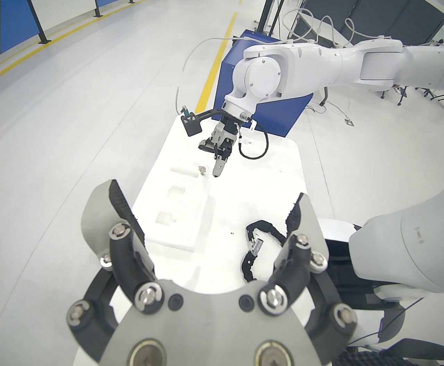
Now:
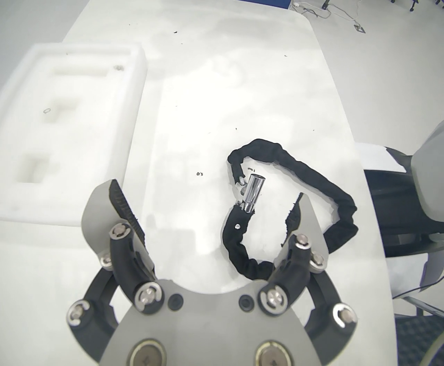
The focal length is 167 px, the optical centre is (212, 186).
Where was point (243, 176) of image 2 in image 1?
[253, 238]
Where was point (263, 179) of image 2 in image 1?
[262, 241]
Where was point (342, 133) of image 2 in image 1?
hidden
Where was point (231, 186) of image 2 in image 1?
[246, 242]
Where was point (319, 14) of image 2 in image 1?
[317, 110]
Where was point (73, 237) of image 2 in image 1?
[173, 256]
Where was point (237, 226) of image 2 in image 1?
[249, 261]
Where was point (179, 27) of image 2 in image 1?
hidden
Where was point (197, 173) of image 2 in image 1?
[231, 233]
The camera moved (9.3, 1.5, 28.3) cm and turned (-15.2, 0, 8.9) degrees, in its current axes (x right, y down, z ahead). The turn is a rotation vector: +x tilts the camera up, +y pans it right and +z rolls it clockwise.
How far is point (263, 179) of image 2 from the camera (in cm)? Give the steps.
In image 1: (262, 241)
Lens distortion: small
Without the rotation = (262, 241) rotated by (15.2, 0, -8.9) degrees = (264, 187)
Disparity in y = 187 - 179 = 8 px, too small to triangulate
Depth by eye ≈ 19.9 cm
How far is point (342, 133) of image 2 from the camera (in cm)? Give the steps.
In image 1: hidden, so can't triangulate
Depth by eye ≈ 30.2 cm
